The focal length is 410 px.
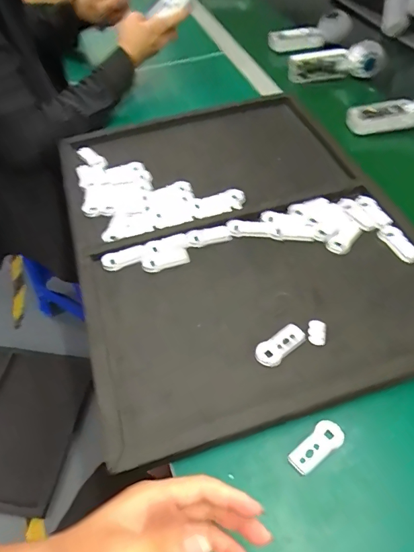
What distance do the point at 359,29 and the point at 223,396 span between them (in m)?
0.935

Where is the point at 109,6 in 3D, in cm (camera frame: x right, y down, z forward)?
(-19.3, -53.3, 81.4)

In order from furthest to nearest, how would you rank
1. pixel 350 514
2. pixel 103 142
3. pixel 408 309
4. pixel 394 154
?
pixel 394 154 > pixel 103 142 > pixel 408 309 > pixel 350 514

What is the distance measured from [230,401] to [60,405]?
882 millimetres

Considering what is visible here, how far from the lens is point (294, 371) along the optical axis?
42.1cm

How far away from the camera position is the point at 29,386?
1177 millimetres

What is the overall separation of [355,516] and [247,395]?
0.136 m

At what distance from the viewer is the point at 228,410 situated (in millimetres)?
397

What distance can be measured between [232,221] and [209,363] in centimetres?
20.7

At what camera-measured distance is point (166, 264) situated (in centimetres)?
52.0

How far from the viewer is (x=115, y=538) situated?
0.249 meters

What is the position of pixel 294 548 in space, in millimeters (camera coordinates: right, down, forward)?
(73, 229, 345)

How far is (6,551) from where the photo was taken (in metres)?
0.284

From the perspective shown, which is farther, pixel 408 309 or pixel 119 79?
pixel 119 79

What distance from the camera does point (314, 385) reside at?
1.336 ft

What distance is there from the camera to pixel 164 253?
529mm

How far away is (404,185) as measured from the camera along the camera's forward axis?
0.799 meters

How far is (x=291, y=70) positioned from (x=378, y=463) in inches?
28.30

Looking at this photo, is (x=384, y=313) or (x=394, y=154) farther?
(x=394, y=154)

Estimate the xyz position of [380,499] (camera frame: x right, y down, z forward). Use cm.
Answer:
(15.2, 19.7, 36.2)

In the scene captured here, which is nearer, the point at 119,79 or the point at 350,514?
the point at 350,514

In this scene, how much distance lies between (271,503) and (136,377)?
17.5 cm

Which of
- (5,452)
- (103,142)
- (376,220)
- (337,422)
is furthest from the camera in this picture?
(5,452)
